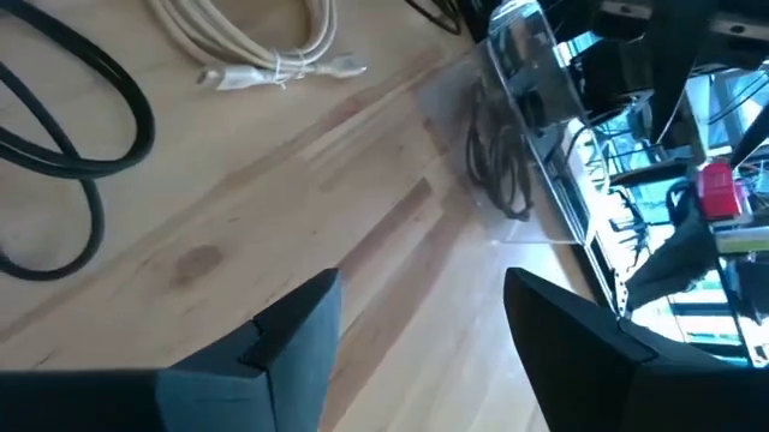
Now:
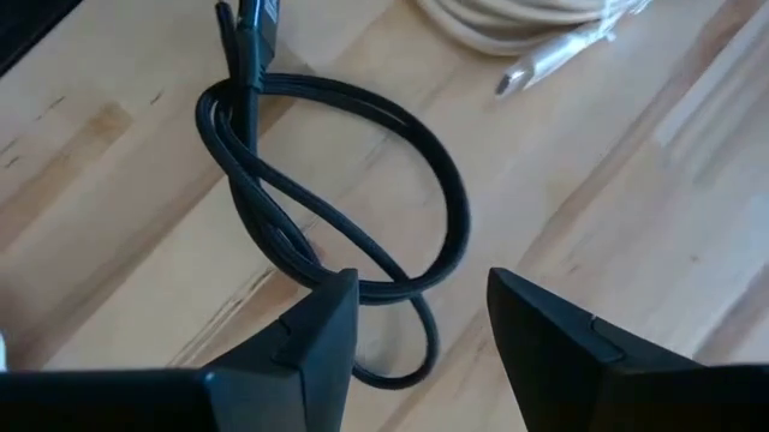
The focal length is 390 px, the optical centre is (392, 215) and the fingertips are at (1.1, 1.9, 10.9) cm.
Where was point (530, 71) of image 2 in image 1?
[222, 75]
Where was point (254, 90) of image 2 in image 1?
out of view
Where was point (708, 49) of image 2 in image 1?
[339, 116]
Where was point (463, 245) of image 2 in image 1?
[148, 146]
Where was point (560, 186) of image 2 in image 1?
[232, 162]
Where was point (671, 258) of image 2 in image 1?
[299, 229]
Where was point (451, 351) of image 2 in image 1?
[113, 260]
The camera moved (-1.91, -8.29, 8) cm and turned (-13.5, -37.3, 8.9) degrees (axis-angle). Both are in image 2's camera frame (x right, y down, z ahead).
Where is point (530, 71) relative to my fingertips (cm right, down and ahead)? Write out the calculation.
Match in image 1: (222, 75)
Lens distortion: small
With the camera's turn undone = (222, 75) rotated by (13.5, 37.3, -8.9) degrees = (456, -16)
Parallax in y = -16 - 71 = -87 px
Pixels from centre = -16 - 215 = -231 px
Depth = (focal length × move down - pixels from centre × move ahead) / parallax = (390 × (-8.29) - (-231) × 8) / (-87) = (-3233.1 - (-1848)) / (-87) = -1385.1 / (-87) = 15.9 cm
Right of the camera = (x - centre x) × depth / focal length = (530 - 392) × 15.9 / 390 = 5.6 cm
Down from the camera = (y - centre y) × depth / focal length = (71 - 215) × 15.9 / 390 = -5.9 cm
From the fingertips = (right, down, depth) - fingertips = (5.6, -5.9, 15.9) - (1.1, 1.9, 10.9) = (4.5, -7.8, 5.0) cm
Between the fingers? no
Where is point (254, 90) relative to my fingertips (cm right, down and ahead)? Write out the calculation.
Match in image 1: out of view, so can't triangulate
Estimated depth ≈ 13.9 cm
Right of the camera = (x - centre x) × depth / focal length = (254 - 392) × 13.9 / 390 = -4.9 cm
Down from the camera = (y - centre y) × depth / focal length = (90 - 215) × 13.9 / 390 = -4.5 cm
From the fingertips = (right, down, depth) - fingertips = (-4.9, -4.5, 13.9) - (1.1, 1.9, 10.9) = (-6.0, -6.4, 3.0) cm
Between the fingers? no
